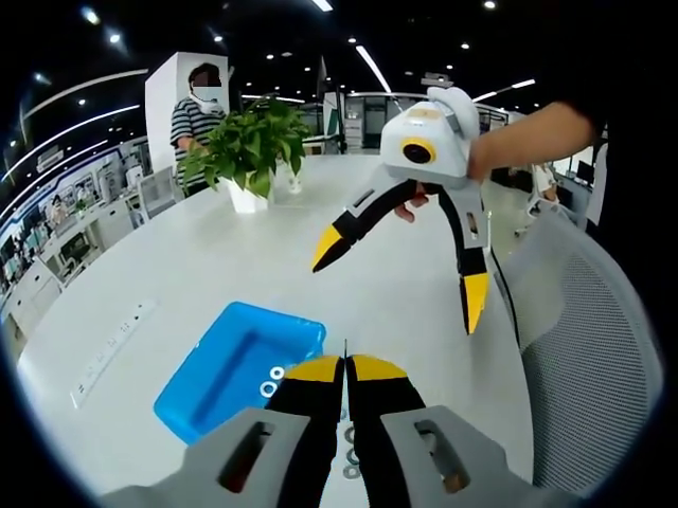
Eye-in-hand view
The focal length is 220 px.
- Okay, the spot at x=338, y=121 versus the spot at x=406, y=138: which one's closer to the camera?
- the spot at x=406, y=138
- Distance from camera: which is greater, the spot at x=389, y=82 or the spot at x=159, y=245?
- the spot at x=389, y=82
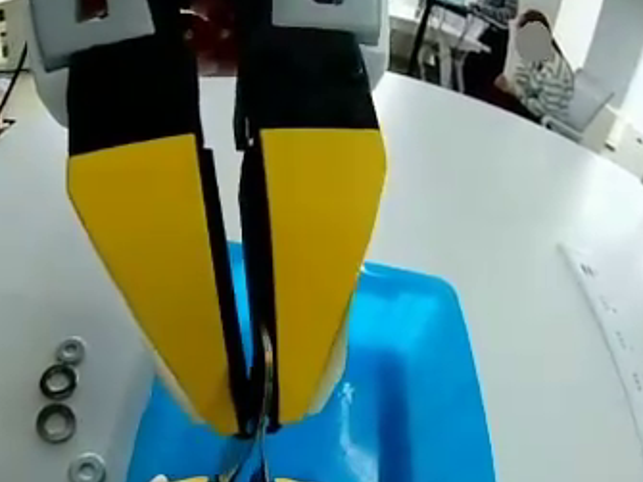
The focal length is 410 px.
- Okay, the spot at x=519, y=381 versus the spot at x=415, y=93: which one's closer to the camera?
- the spot at x=519, y=381
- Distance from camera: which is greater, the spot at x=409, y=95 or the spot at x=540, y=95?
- the spot at x=540, y=95
